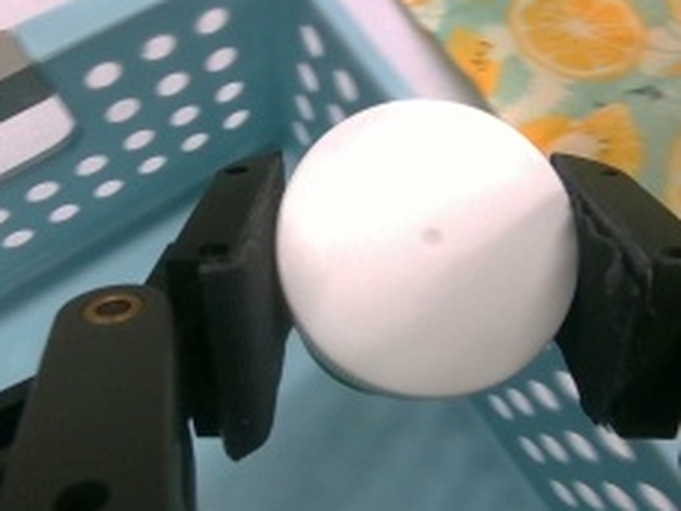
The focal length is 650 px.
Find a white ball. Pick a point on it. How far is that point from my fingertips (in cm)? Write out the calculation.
Where the fingertips would meet: pixel (400, 239), depth: about 10.8 cm
White ball: pixel (426, 239), depth: about 7.9 cm
Forward = object depth - fingertip depth = 7.9 - 10.8 = -2.9 cm
Right of the fingertips: about 0.2 cm
Down from the fingertips: about 0.1 cm
Straight-line distance = sqrt(forward^2 + right^2 + down^2) = sqrt((-2.9)^2 + 0.2^2 + 0.1^2) = 2.9 cm
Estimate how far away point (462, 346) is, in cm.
7.9
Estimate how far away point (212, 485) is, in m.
0.193
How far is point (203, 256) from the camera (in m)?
0.078
